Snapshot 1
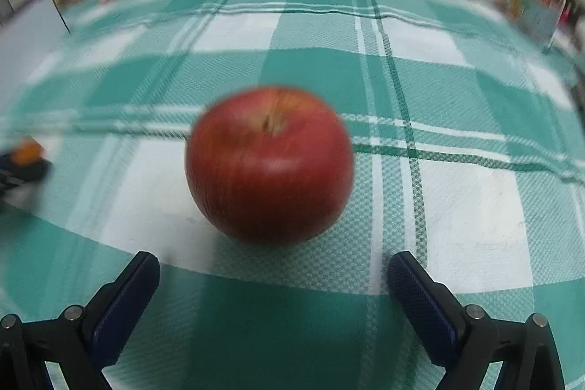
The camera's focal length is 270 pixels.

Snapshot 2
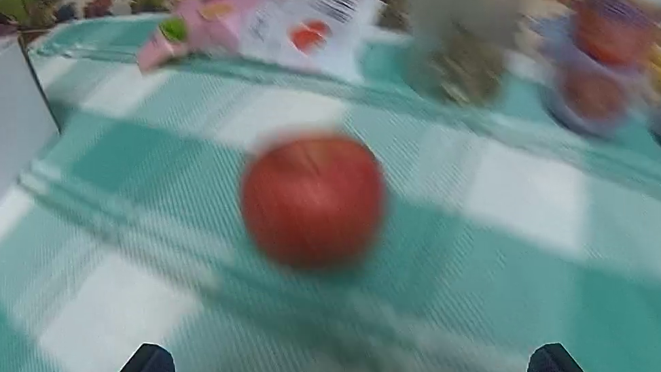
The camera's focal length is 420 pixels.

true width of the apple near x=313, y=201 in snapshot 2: 6.2 cm
